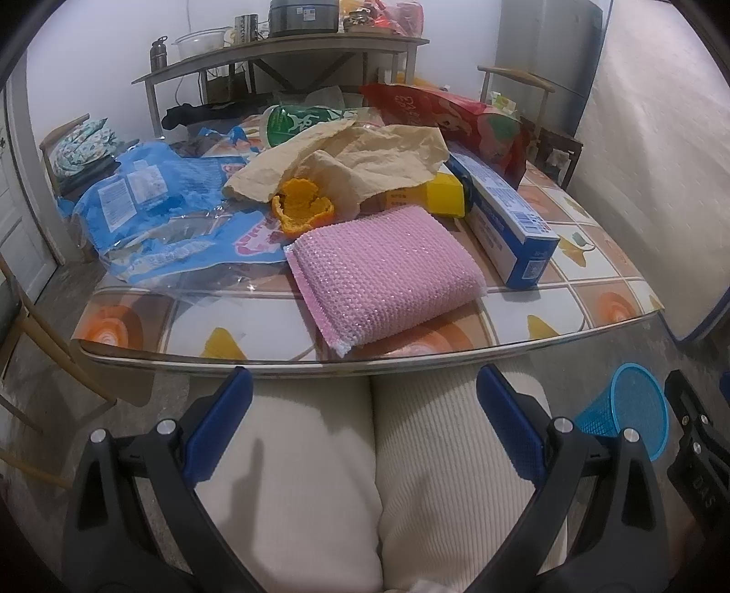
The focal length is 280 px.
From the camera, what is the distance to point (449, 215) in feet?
0.754

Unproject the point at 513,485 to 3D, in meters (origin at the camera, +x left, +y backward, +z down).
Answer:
(-0.086, -0.118, 0.113)

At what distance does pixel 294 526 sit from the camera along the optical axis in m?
0.108

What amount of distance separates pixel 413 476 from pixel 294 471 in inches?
2.99

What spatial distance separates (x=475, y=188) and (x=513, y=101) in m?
1.923

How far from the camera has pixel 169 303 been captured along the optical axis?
15.0 centimetres

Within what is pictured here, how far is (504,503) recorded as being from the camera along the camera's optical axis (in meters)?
0.112

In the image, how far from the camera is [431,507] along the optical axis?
5.11 inches

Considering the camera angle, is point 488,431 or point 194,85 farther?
point 194,85

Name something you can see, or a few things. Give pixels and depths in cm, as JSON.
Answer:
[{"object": "bench", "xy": [593, 292], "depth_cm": 18.9}, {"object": "pink sponge", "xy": [388, 278], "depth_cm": 14.5}, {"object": "blue plastic bag", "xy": [151, 215], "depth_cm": 15.9}, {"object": "brown paper sheet", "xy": [365, 160], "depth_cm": 23.9}, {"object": "blue box", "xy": [507, 219], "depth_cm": 17.7}]

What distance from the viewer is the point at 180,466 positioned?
0.166 ft

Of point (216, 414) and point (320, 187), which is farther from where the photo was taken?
point (320, 187)

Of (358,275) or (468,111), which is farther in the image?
(468,111)

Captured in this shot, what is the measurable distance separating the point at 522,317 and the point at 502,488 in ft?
0.370

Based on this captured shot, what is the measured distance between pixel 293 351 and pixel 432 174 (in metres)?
0.160

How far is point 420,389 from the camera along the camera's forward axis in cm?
17.5

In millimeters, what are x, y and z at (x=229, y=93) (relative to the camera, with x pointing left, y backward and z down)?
(868, -1286, -1257)

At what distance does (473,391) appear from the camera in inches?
6.26
